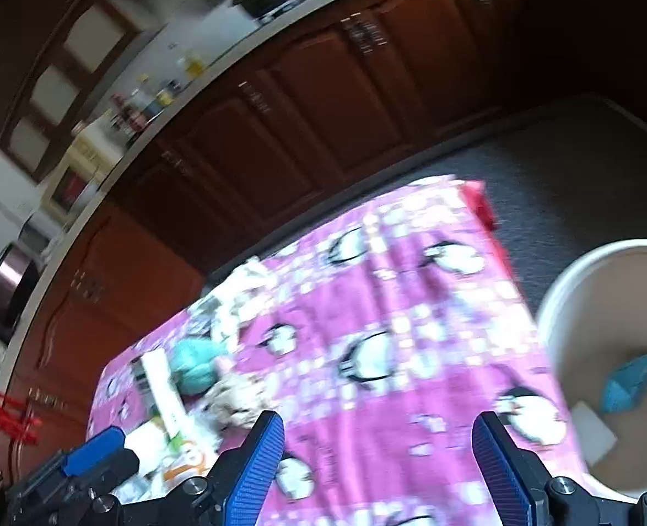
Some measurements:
pixel x=123, y=173 observed depth: 1.228 meters.
greater camera distance (pixel x=444, y=344, pixel x=595, y=310): Pixel x=595, y=310.
farthest of pixel x=183, y=165 and pixel x=205, y=84: Pixel x=183, y=165.
3D distance between pixel x=595, y=310 and pixel x=183, y=165: 1.363 meters.
camera-to-pixel x=105, y=248 distance: 1.198 meters.
pixel x=278, y=125 camera distance: 1.176 meters.
pixel x=123, y=173 ↔ pixel x=444, y=344 distance: 1.446 meters.
